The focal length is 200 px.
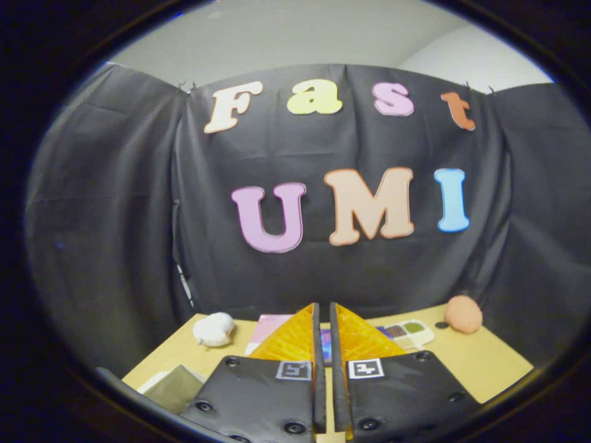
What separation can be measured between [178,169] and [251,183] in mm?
404

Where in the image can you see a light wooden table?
(482, 363)

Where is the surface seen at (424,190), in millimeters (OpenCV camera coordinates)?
(519, -153, 695)

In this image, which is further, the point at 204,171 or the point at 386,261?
the point at 204,171

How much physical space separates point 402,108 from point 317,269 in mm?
901

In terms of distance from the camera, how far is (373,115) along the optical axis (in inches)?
27.37

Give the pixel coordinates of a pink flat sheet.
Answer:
(270, 324)

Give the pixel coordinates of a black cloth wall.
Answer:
(110, 215)

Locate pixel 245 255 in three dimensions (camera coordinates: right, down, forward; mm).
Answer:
(-218, 166, 847)

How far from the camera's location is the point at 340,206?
749 mm

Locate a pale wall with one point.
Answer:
[307,37]

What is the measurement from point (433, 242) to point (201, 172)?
42.61 inches

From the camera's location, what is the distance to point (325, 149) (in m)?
0.738

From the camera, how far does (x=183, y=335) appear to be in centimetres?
59.1

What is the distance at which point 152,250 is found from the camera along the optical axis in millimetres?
727

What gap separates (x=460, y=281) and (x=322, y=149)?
924mm

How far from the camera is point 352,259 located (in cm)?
76.2

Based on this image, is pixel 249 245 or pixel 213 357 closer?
pixel 213 357

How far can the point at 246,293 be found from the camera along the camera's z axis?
0.860 m

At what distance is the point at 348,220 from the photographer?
0.749 metres
